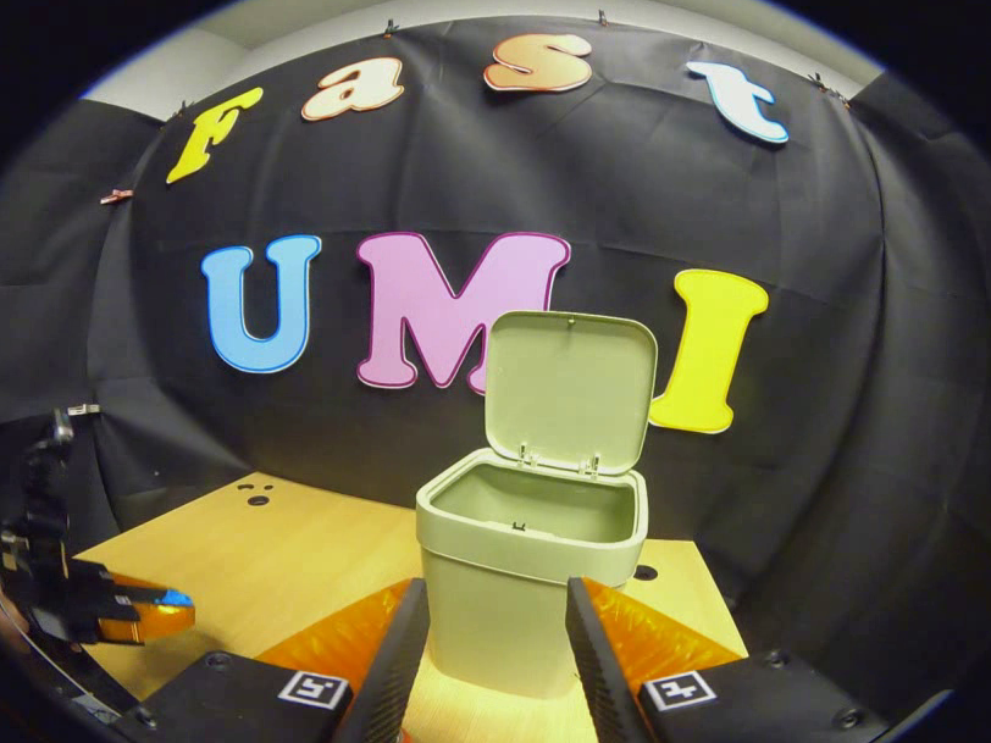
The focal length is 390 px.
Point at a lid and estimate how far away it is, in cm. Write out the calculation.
Location: (571, 361)
Edge pixels: (486, 380), (650, 400)
Size in the image = sqrt((650 - 486)^2 + (400 - 380)^2) = 165 px
True size ≈ 19.3 cm
Depth = focal length * true size / size in the image = 390 * 19.3 / 165 = 45.6 cm
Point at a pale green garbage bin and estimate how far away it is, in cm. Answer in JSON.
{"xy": [532, 514], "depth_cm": 51.1}
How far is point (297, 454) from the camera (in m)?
0.798
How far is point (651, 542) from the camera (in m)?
0.720
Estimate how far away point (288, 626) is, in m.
0.423
